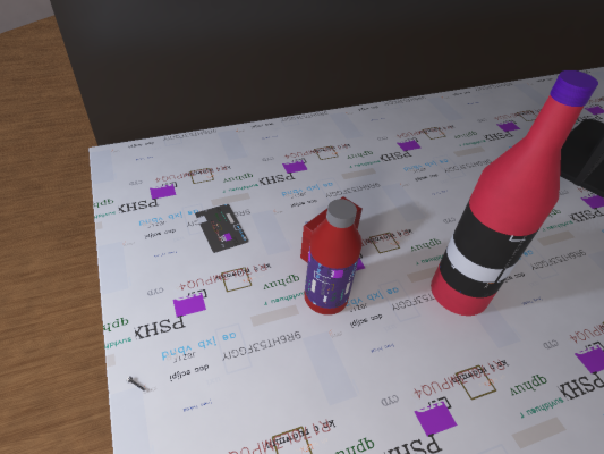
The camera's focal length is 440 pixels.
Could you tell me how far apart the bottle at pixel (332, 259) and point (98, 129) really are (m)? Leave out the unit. 0.726
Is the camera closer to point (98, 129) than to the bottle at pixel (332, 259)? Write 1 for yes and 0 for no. 0
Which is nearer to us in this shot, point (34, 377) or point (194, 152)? point (194, 152)
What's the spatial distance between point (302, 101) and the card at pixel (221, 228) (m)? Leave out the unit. 0.568
